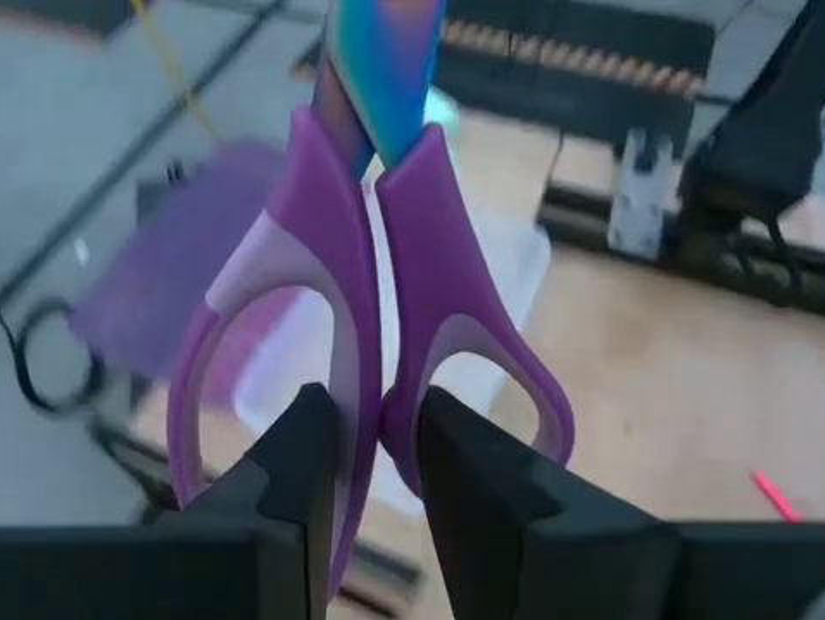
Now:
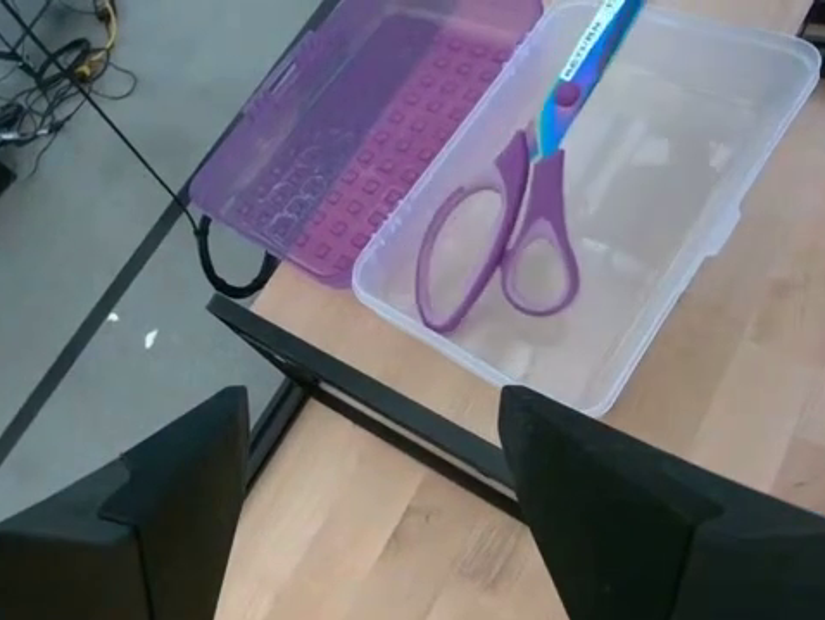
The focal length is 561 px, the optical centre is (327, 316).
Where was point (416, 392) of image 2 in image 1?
hidden
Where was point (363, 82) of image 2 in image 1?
[227, 227]
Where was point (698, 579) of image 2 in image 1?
on the gripper
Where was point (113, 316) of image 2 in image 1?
out of view
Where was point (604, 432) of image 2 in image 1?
on the gripper
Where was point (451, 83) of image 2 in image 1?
hidden
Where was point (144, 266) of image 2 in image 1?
out of view
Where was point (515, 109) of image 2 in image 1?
hidden
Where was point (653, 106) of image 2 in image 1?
hidden
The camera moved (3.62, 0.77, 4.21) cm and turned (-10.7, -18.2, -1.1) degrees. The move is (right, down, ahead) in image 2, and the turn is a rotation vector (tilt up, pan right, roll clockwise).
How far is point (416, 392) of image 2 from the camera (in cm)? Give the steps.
Same point in image 1: hidden, so can't triangulate
Depth ≈ 28.2 cm
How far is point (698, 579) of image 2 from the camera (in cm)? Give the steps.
Same point in image 1: it moves with the camera, so can't triangulate
Depth ≈ 5.8 cm
